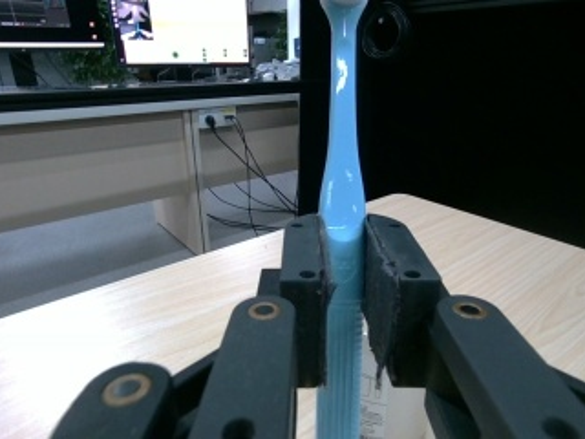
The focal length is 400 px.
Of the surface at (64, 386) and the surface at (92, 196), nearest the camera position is the surface at (64, 386).
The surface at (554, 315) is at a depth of 39.7 cm.
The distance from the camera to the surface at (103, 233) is 226.5 cm.
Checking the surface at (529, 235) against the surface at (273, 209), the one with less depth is the surface at (529, 235).
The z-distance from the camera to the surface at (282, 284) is 7.9 cm.
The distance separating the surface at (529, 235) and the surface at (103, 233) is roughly 220.5 cm.
